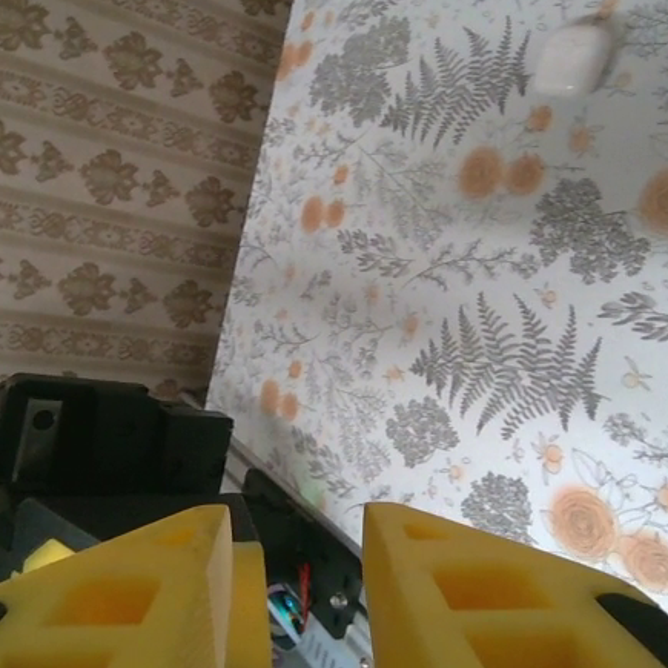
[request] check: width of the white charging case < 20 millimeters?
[reply] no
[request] How far does the camera sit from the white charging case? (Unit: mm)
[reply] Looks like 381 millimeters.
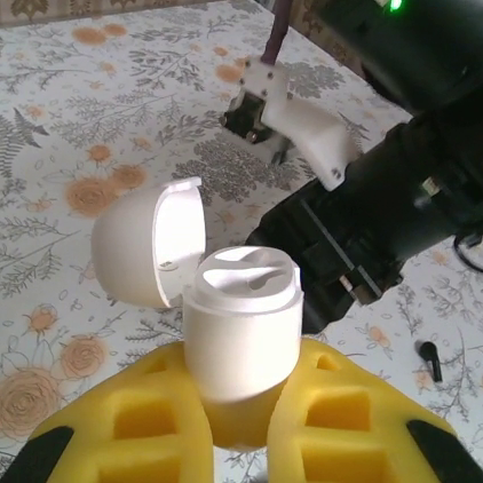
[request] check: width of the lid < 47 millimeters?
[reply] yes
[request] How far does the camera sit from the lid? (Unit: mm)
[reply] Looks like 69 millimeters.
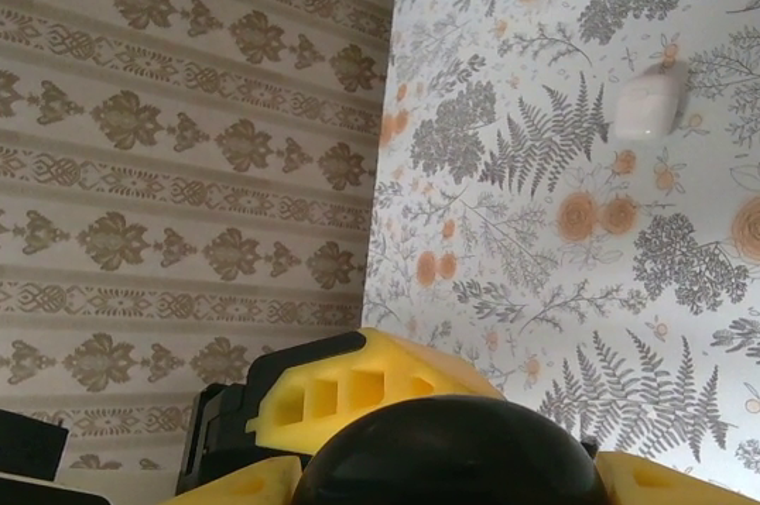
[request] How far does the camera sit from the white charging case? (Unit: mm)
[reply] Looks like 373 millimeters.
